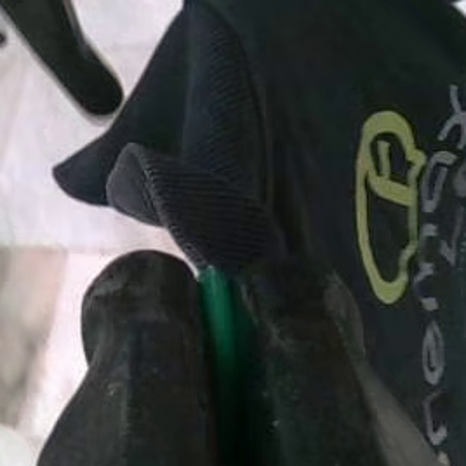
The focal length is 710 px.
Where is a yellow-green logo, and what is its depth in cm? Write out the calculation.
Location: (388, 133)
Edge pixels: (382, 301), (394, 112)
Span in the image = √((394 - 382)² + (301 - 112)²) = 189 px
Real span ≈ 6.5 cm
Depth = focal length · real span / span in the image = 710 · 6.5 / 189 = 24.4 cm
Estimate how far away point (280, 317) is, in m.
0.07
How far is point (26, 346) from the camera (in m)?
1.16
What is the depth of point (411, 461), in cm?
6.1
